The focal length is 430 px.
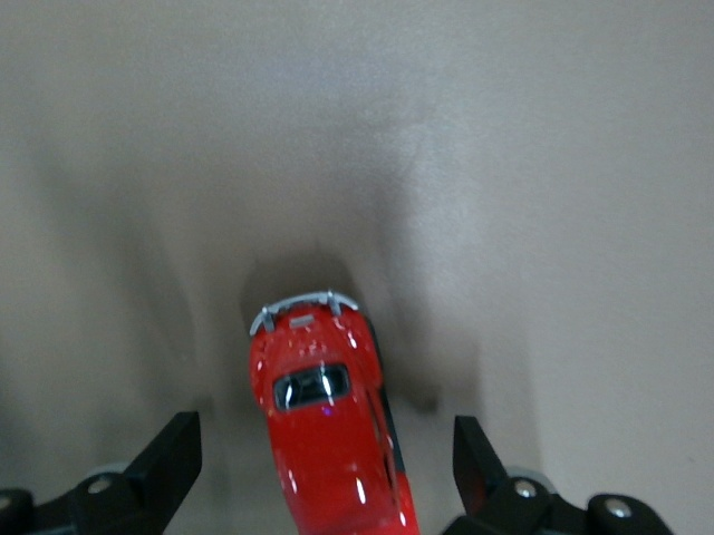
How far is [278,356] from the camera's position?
0.136 metres

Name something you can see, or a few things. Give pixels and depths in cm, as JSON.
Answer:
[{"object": "red beetle toy", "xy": [330, 429], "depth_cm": 12.9}]

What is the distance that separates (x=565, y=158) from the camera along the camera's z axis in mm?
157

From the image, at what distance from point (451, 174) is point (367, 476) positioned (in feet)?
0.343

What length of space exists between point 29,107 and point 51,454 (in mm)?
127

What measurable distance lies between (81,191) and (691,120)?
220 millimetres

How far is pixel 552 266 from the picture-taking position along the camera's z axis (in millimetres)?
164

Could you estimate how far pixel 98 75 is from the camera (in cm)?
14.2

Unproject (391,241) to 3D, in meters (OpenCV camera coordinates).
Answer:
(0.011, -0.010, 0.158)

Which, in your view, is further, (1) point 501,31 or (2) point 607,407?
(2) point 607,407

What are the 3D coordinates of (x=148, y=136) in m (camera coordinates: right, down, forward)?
(-0.072, -0.045, 0.146)

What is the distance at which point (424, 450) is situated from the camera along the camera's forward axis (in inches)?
6.85

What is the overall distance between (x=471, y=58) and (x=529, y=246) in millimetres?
71

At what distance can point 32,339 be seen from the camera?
0.510 ft

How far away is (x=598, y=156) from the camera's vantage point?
0.158 meters

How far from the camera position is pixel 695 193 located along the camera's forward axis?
0.533ft

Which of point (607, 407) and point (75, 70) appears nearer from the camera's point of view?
point (75, 70)
